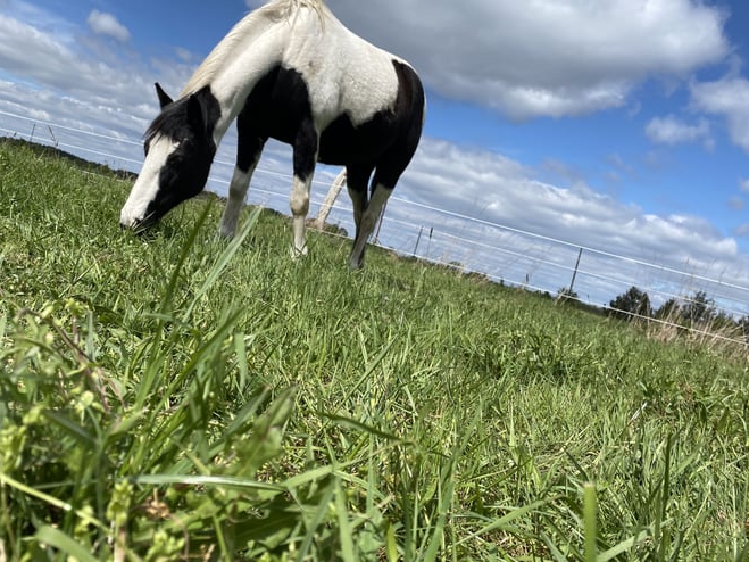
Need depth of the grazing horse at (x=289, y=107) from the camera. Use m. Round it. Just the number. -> 3.4
